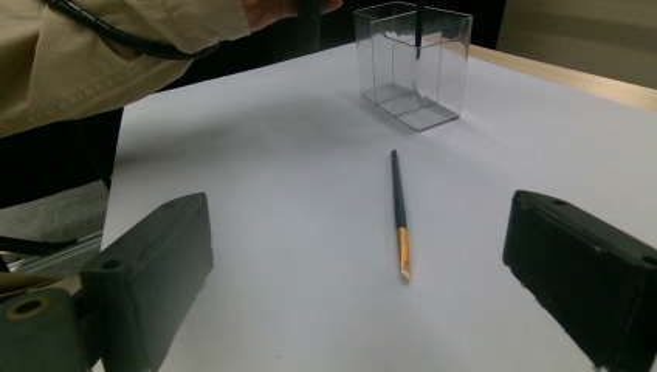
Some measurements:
Comparing how far the spot at pixel (x=228, y=272) and the box at (x=414, y=65) are from the camera, the nearer is the spot at pixel (x=228, y=272).
The camera's distance to the spot at pixel (x=567, y=222) comes out to 7.3 cm.
In camera coordinates, the spot at pixel (x=55, y=44) has a depth of 29.6 cm.
Along the camera's viewing axis, the spot at pixel (x=341, y=332) is 18.7 cm out.
